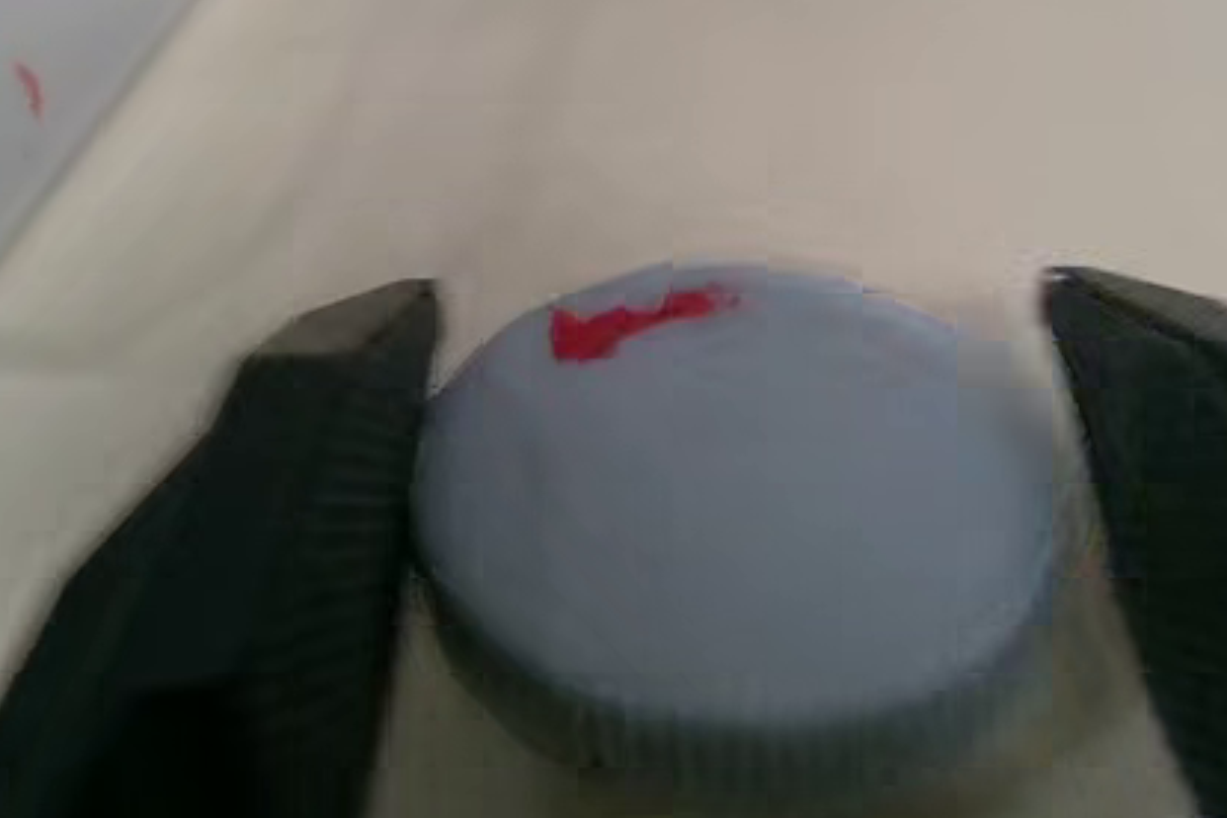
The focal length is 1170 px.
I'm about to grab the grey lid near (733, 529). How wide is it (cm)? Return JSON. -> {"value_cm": 4.7}
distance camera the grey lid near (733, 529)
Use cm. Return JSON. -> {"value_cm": 8.1}
